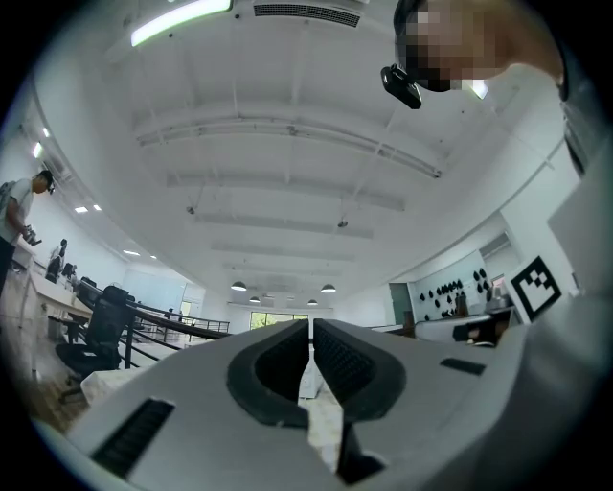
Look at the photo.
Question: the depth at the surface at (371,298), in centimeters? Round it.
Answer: 477cm

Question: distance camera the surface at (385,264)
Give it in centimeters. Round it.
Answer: 394cm

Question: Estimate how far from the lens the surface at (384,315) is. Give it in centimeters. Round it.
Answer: 395cm

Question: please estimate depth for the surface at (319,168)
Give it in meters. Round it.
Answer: 2.46m

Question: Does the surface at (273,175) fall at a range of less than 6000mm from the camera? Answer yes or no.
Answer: yes

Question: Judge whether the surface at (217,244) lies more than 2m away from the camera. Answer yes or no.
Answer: yes

